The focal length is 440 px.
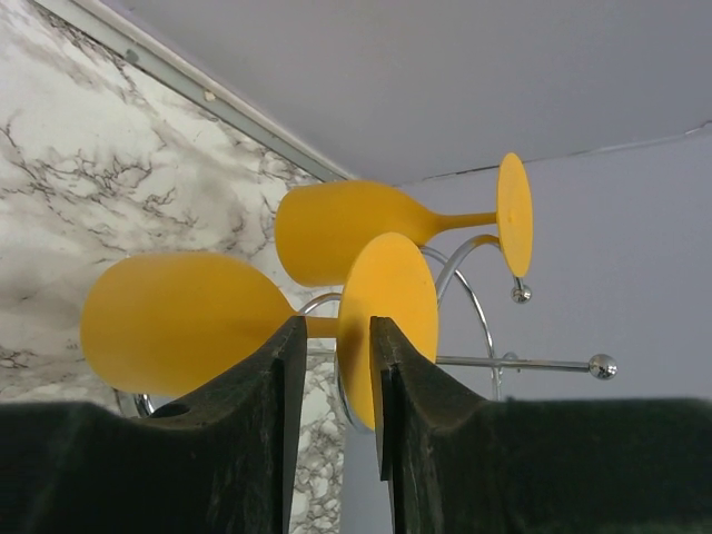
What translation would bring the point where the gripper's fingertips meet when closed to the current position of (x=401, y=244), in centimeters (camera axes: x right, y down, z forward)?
(2.4, -2.8, 2.3)

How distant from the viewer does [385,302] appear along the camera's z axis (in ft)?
0.530

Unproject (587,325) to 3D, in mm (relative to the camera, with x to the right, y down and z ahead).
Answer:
(257, 63, 486)

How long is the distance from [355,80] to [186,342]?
30.8 cm

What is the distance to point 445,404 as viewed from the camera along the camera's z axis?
7.5 cm

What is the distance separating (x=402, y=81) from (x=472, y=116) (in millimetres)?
96

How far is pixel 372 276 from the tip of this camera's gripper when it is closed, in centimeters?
2.0

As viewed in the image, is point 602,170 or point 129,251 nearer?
point 129,251

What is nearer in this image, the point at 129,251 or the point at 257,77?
the point at 129,251

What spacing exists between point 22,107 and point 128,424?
32.4 centimetres

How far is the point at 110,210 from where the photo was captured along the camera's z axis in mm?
316

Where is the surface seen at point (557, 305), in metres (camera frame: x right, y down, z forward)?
(0.232, 0.042, 0.505)

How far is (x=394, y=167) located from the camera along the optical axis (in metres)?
0.595

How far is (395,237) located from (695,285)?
42.8 cm

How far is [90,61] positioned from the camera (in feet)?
1.014

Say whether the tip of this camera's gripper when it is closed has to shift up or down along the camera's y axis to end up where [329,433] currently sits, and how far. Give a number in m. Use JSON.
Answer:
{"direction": "down", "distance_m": 0.182}

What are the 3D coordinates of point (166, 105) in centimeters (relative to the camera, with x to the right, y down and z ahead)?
(-15.9, -13.6, 36.0)

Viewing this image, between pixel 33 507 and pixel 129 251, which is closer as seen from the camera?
pixel 33 507

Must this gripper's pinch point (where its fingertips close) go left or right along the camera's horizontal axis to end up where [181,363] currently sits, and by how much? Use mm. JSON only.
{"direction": "left", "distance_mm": 74}

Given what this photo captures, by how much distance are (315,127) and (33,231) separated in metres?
0.306

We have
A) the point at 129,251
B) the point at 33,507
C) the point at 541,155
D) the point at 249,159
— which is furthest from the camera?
the point at 541,155

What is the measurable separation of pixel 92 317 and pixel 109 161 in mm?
149

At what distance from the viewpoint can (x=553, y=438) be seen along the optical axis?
33 mm

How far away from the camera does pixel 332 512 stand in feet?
1.729

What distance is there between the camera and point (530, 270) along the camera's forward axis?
529 mm

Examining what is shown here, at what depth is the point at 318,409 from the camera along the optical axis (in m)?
0.515

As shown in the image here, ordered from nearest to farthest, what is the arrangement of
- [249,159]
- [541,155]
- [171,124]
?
1. [171,124]
2. [249,159]
3. [541,155]
